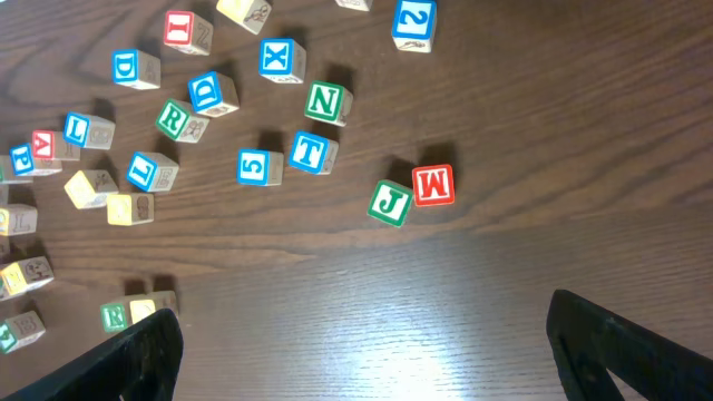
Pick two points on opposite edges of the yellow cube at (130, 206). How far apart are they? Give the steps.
Actual size: about 3.1 cm
Edge pixels: (130, 194), (130, 225)
Size in pixels = 225 - 194 = 31 px
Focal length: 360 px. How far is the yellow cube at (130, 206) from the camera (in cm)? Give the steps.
Depth = focal length * actual size / size in pixels = 360 * 3.1 / 31 = 36.0 cm
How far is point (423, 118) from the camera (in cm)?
30.8
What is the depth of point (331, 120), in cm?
29.8
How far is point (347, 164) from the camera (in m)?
0.327
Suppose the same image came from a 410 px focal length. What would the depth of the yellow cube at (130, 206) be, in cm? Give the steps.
Depth = focal length * actual size / size in pixels = 410 * 3.1 / 31 = 41.0 cm
